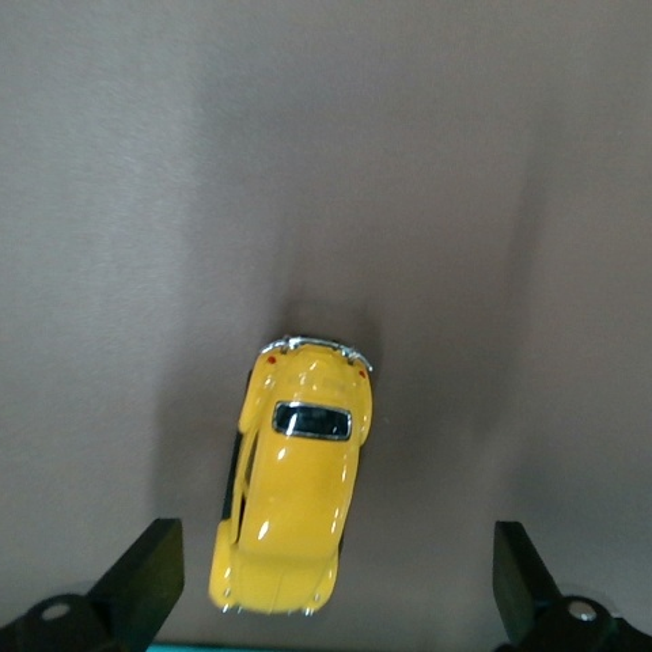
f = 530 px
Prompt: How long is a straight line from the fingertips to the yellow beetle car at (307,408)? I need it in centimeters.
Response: 4.3 cm

